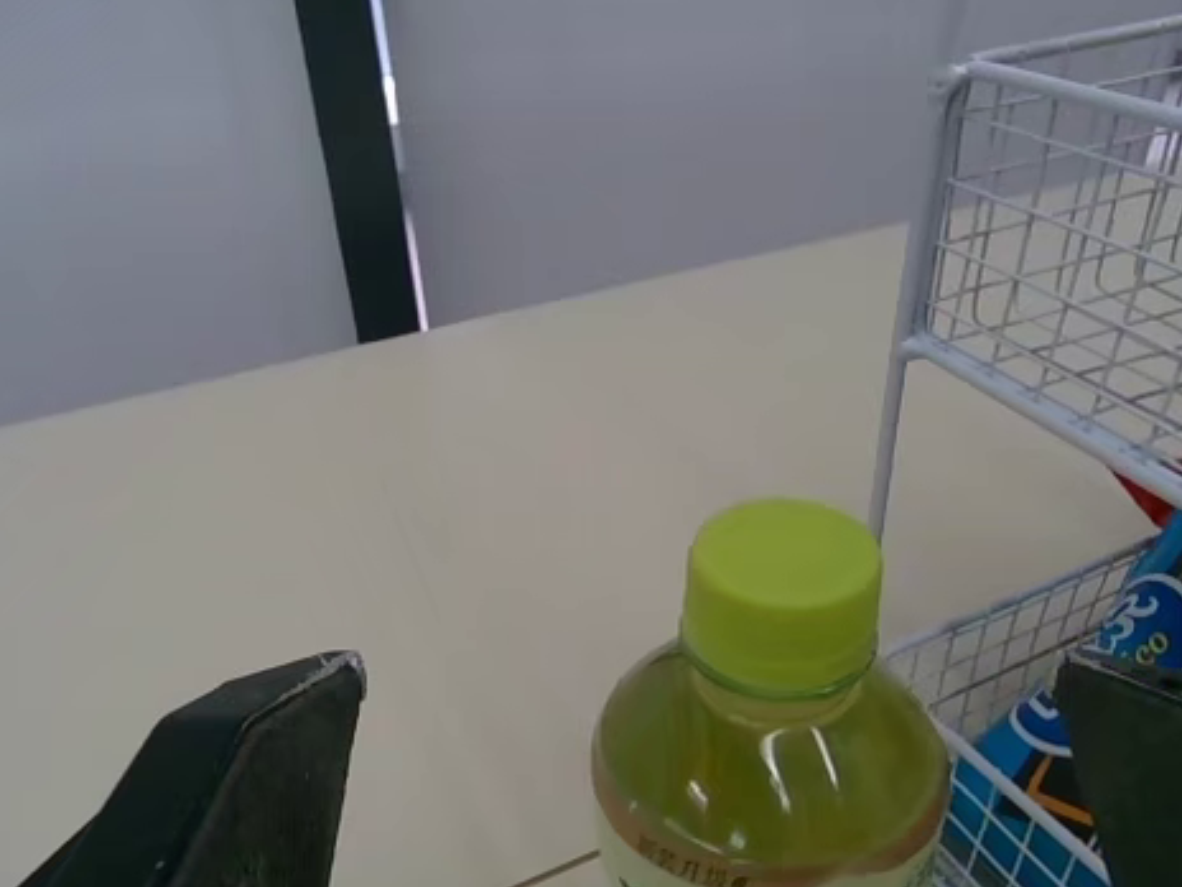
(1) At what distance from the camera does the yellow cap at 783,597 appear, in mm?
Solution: 143 millimeters
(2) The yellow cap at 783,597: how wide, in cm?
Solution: 2.8 centimeters
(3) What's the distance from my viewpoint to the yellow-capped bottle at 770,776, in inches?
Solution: 6.2 inches
